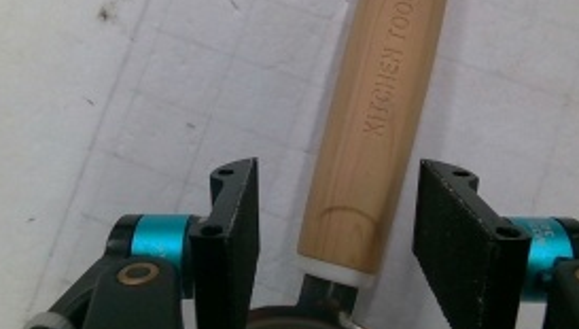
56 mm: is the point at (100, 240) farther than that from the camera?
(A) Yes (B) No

(A)

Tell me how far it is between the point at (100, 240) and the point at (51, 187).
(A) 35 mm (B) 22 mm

(B)

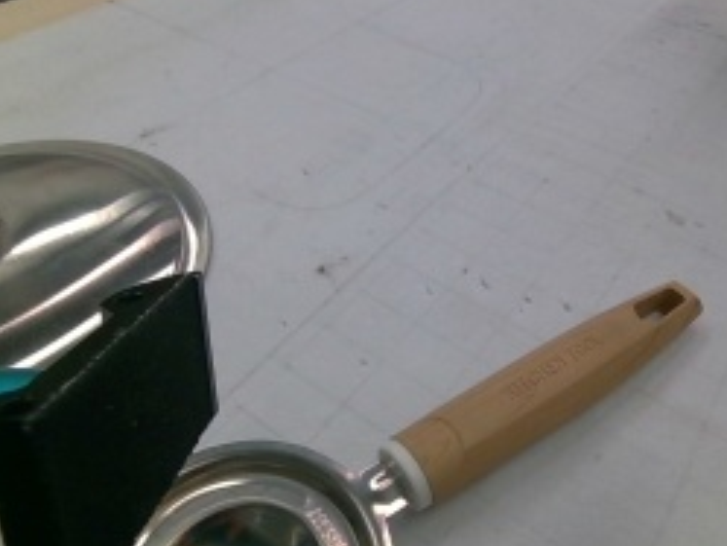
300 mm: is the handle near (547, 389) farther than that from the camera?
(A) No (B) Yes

(A)

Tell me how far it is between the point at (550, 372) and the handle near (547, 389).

6 mm

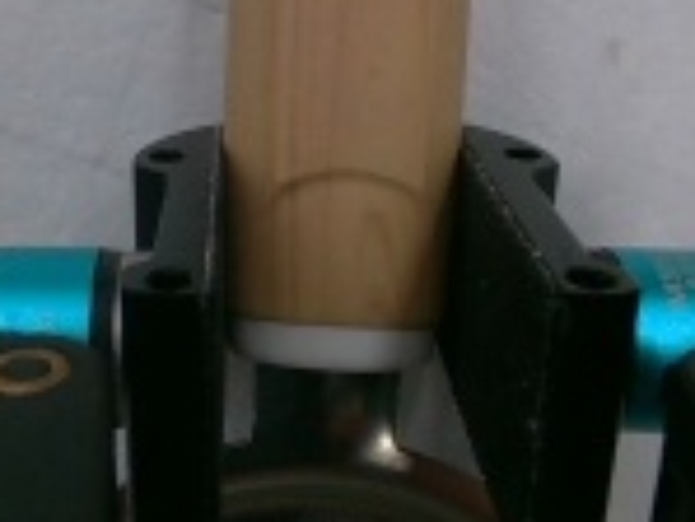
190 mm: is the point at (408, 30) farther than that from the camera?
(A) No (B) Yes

(A)

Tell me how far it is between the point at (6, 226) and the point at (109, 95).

18 mm

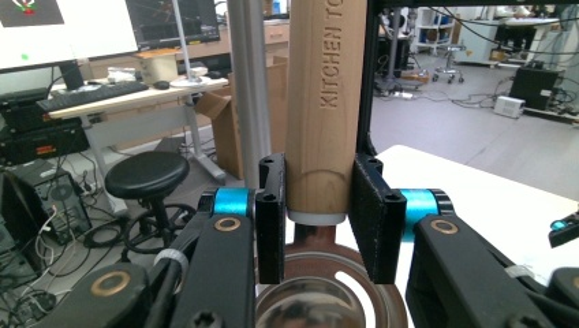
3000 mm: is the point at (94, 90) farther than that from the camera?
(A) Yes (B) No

(B)

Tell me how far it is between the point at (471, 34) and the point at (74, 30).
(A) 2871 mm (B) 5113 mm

(B)

